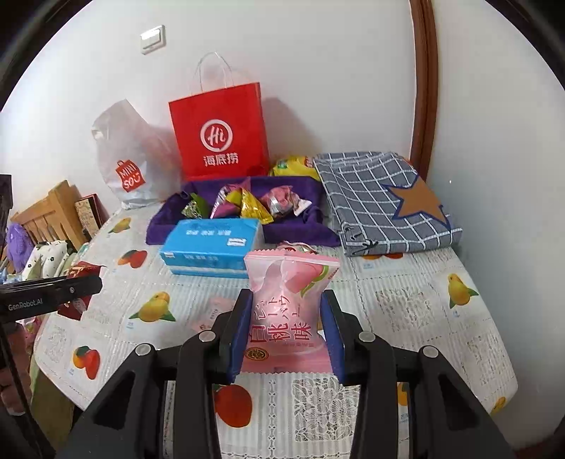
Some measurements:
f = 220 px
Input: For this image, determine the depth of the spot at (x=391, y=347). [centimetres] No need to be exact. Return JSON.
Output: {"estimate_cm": 7}
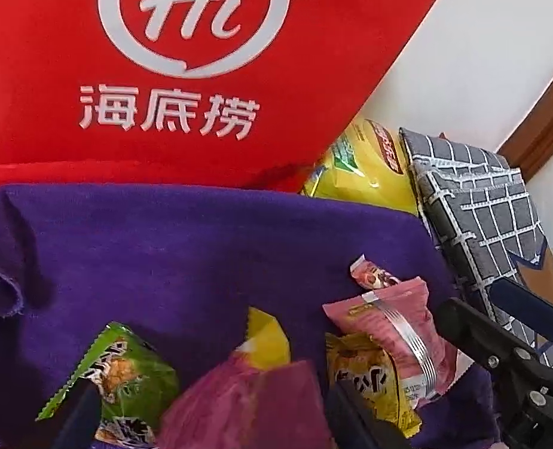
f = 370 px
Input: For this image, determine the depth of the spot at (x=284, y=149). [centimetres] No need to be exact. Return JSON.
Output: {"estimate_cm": 23}
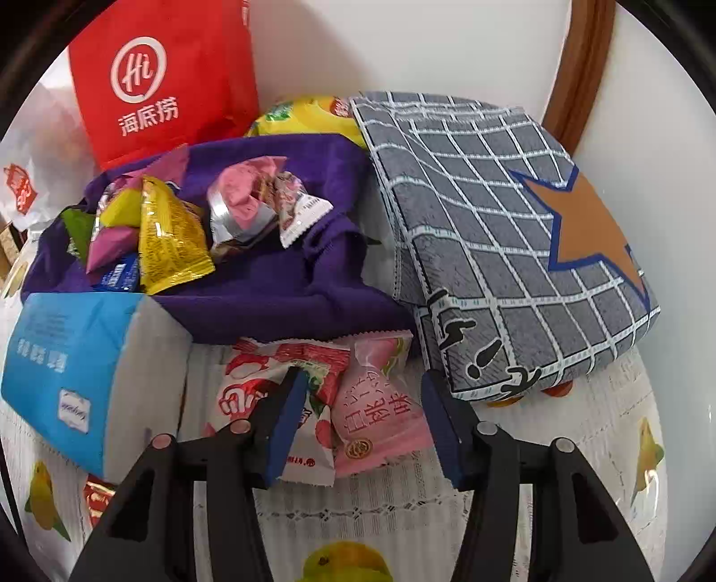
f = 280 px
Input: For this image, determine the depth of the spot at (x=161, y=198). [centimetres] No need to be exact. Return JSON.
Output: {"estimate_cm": 14}
